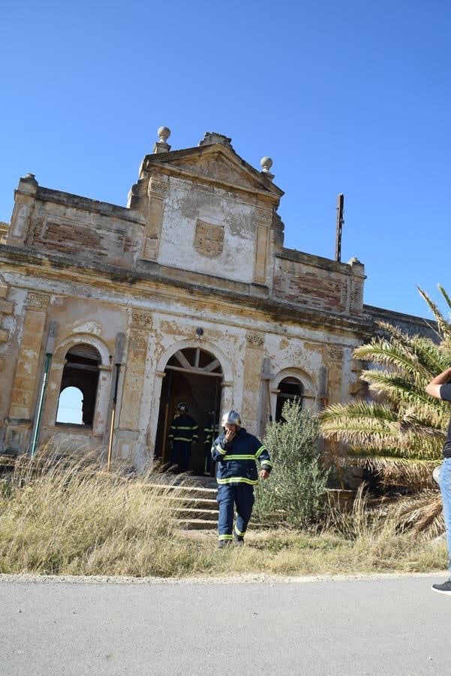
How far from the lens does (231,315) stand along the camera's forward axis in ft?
48.2

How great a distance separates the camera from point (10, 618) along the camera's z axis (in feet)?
11.8

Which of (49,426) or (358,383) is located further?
(358,383)

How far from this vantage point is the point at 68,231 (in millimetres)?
13719

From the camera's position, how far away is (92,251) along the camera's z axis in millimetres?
13820

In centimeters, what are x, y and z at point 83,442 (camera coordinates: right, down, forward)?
(-311, 230, 1288)

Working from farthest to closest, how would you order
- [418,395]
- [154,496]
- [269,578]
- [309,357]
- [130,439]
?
[309,357]
[130,439]
[418,395]
[154,496]
[269,578]

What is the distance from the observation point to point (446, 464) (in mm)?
4969

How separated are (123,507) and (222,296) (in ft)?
26.3

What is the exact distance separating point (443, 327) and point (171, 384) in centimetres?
894

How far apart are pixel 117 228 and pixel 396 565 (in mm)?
10060

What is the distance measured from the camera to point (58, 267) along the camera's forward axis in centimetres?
1307

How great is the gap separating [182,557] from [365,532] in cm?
303

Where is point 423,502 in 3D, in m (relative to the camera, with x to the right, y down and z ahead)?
(3.43, 2.84, 10.18)

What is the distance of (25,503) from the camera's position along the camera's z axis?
21.5 feet

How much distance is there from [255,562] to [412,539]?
3331mm

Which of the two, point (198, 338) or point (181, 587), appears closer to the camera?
point (181, 587)

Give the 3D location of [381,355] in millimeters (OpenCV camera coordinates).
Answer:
(3196, 361, 12023)

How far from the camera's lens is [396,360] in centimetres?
1168

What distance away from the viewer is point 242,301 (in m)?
14.6

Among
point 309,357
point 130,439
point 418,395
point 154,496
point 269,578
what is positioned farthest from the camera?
point 309,357

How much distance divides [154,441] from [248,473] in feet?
18.8

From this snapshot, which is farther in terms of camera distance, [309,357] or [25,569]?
[309,357]
